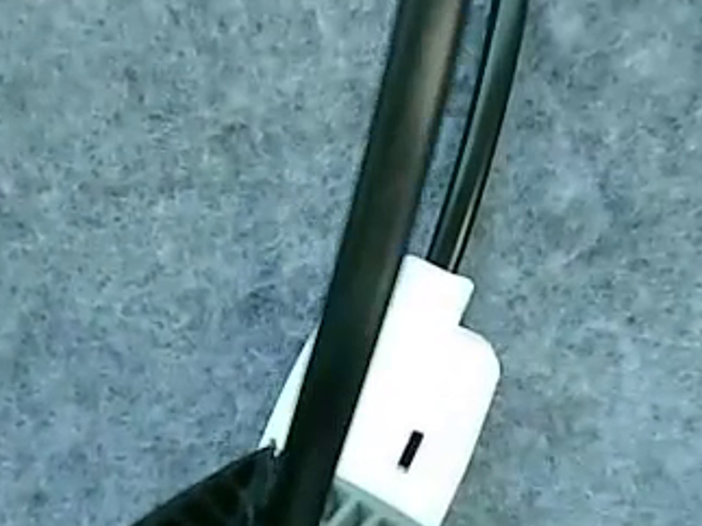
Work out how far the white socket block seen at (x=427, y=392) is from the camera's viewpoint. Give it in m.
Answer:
It's 0.142 m away.
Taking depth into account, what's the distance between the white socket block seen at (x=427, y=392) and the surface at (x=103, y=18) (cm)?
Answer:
7.7 cm or so.
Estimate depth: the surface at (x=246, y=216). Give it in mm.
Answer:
The depth is 159 mm.
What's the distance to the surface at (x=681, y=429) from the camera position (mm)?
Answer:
Approximately 161 mm.
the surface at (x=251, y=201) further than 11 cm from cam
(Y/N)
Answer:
Y.
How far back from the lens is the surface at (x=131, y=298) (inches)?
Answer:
It's about 6.3 in away.
